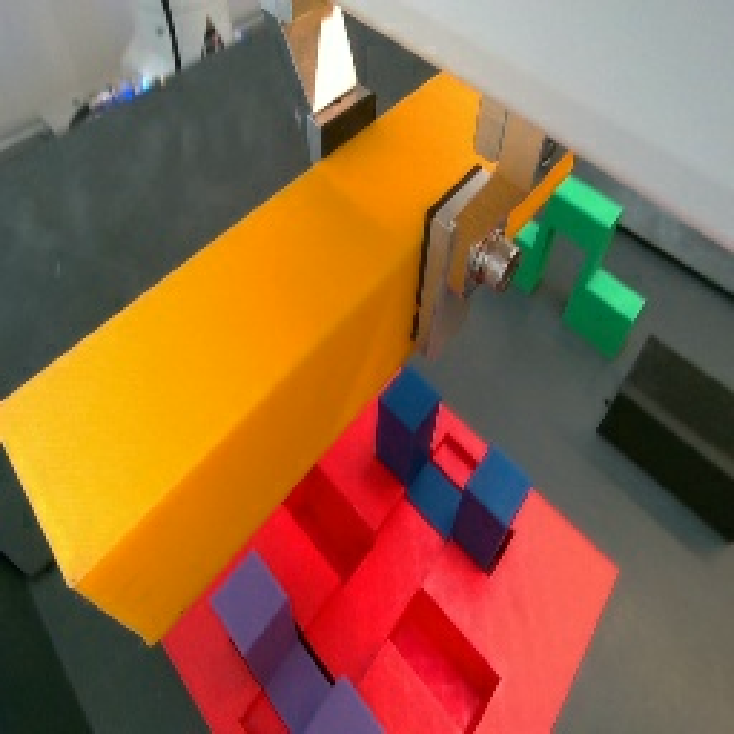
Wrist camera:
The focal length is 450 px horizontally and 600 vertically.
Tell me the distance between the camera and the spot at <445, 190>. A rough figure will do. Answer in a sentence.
Seen from the camera, the spot at <445, 190> lies at a depth of 13 cm.

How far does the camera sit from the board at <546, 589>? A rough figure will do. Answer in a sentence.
The distance from the camera to the board at <546, 589> comes out to 29 cm.

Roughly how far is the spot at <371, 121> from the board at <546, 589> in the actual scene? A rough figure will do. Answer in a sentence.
Going straight from the spot at <371, 121> to the board at <546, 589> covers 25 cm.

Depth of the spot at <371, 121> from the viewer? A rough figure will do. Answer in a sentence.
Measured from the camera, the spot at <371, 121> is 15 cm away.

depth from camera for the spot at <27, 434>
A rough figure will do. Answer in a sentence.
The spot at <27, 434> appears at a camera distance of 10 cm.

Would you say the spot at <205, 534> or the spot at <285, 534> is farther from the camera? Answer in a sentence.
Of the spot at <205, 534> and the spot at <285, 534>, the more remote from the camera is the spot at <285, 534>.

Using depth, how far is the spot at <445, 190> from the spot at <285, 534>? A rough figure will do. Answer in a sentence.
The 3D distance between the spot at <445, 190> and the spot at <285, 534> comes to 23 cm.

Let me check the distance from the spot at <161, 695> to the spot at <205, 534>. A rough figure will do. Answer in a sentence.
A string stretched from the spot at <161, 695> to the spot at <205, 534> would measure 26 cm.

